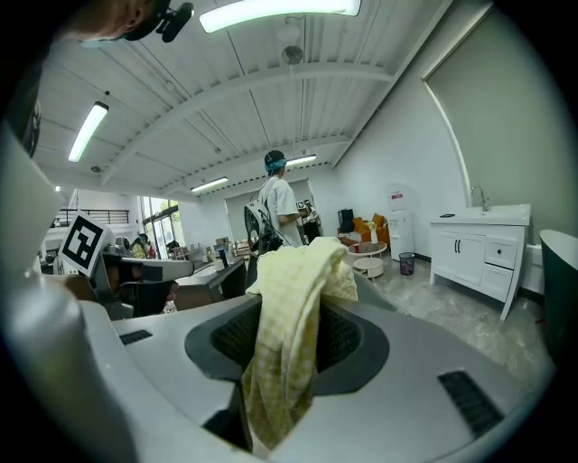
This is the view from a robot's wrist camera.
[request] what is distance of the spot at (377, 179) to the camera
Report lengths in feet. Number only.
[reply] 8.1
[request] In three-dimensional space, how far apart are the spot at (334, 229) and the spot at (406, 173) in feet? Number only.
[reply] 10.0
[request] Please report the distance between the lens and the spot at (369, 259). Report lengths in feet. Number only.
[reply] 6.2
